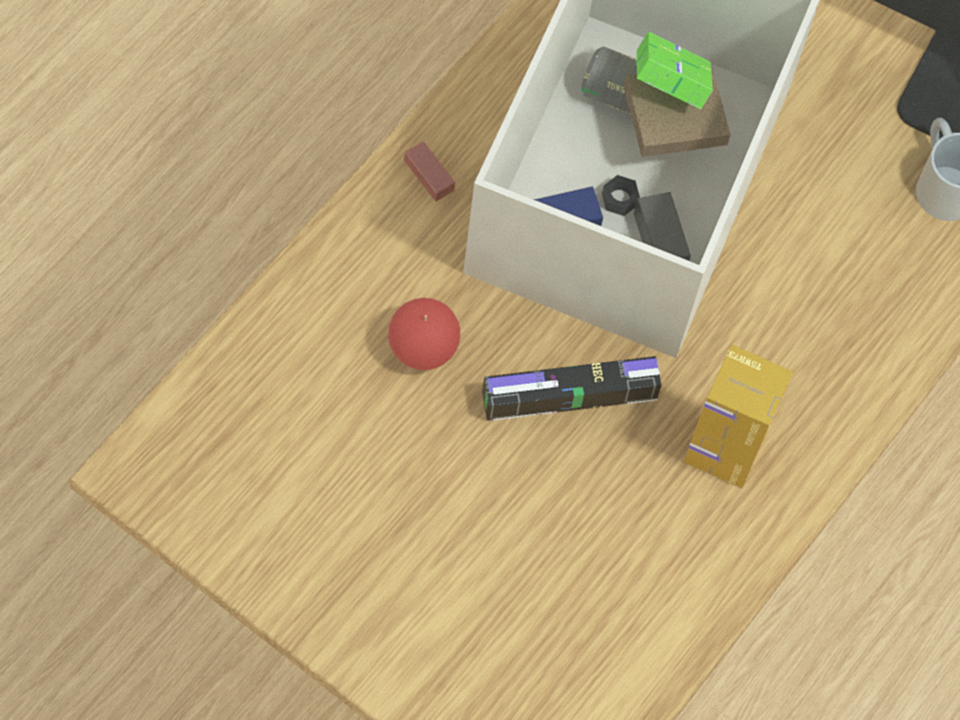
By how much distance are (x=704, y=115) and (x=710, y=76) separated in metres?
0.049

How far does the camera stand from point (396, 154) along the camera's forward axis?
298.8 centimetres

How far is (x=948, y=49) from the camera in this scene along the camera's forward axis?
3079mm

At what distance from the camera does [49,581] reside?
359.9 cm

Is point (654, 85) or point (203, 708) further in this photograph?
point (203, 708)

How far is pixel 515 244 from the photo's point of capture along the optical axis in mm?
2817

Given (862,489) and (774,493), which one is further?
(862,489)

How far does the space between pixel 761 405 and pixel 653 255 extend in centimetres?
19.4

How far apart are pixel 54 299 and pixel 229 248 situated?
10.51 inches

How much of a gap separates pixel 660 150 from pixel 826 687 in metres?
1.013

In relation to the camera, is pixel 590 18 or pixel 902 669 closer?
pixel 590 18

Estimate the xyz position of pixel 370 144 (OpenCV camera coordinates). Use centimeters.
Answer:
(-16.6, -32.6, 390.7)

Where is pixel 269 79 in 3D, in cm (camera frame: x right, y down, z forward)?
(-32.1, -42.8, 394.2)

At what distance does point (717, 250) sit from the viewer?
2834 mm

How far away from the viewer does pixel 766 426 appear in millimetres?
2683

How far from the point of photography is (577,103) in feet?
9.930

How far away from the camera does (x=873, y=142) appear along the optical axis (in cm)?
303.3
